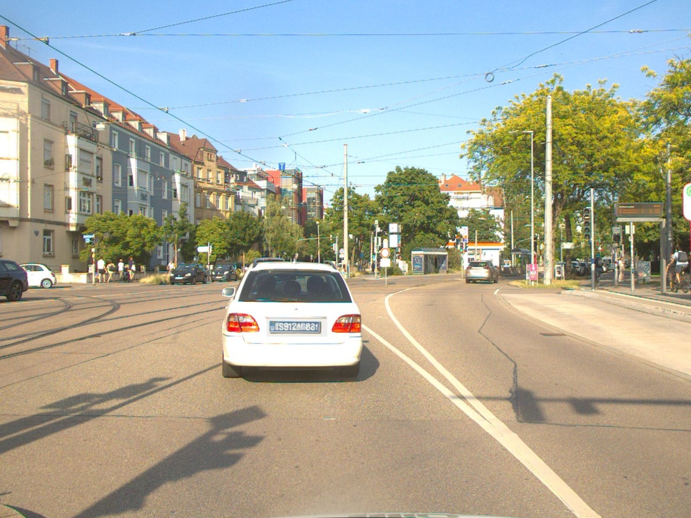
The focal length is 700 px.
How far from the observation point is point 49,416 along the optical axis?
681 centimetres

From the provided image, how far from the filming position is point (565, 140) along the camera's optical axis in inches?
1732

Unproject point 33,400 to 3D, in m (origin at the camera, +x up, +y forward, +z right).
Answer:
(-1.44, 7.56, -3.34)

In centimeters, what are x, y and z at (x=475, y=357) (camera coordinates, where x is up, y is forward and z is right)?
(-155, 1144, 214)

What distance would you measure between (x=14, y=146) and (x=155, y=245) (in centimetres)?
1834

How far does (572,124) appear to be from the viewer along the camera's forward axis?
44.5m

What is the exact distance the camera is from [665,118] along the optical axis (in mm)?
29235

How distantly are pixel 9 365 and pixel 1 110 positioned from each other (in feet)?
158

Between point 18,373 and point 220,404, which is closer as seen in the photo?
point 220,404

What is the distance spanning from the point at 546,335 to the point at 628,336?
5.40 feet

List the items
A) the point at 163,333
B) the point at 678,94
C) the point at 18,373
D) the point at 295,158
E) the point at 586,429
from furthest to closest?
the point at 295,158
the point at 678,94
the point at 163,333
the point at 18,373
the point at 586,429

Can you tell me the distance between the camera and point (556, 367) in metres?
10.1

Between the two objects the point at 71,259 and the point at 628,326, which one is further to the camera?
the point at 71,259

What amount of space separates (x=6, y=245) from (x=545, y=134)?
38.9 m

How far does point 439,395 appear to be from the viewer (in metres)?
8.17

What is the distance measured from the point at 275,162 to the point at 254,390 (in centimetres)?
2381

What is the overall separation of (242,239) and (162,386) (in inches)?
2789

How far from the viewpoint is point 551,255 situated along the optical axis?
49607 mm

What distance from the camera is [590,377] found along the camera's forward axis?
9.38m

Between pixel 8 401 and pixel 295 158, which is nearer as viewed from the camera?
pixel 8 401

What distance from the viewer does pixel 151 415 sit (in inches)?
276

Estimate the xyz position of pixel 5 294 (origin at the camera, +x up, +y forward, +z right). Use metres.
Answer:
(-1.22, 25.66, -12.32)

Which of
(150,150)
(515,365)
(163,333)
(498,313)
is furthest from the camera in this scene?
(150,150)
